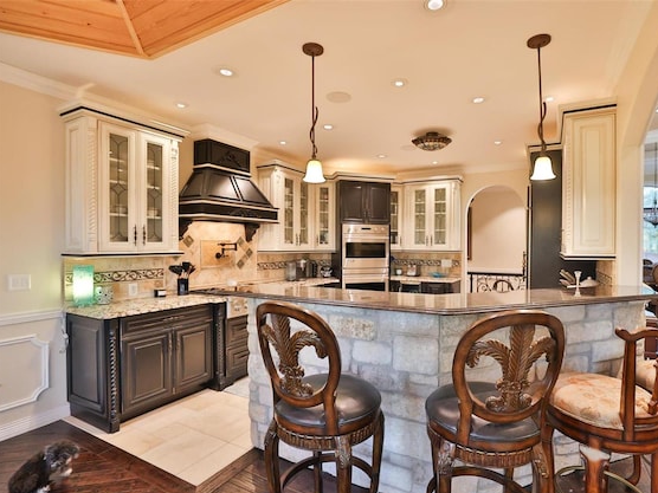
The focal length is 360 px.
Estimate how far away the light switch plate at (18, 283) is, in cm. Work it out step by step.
Edge pixels: (7, 282), (31, 282)
Real size ≈ 18.9 cm
Size in pixels = 31 − 7 = 24 px
Depth = focal length × real size / size in pixels = 360 × 18.9 / 24 = 283.5 cm
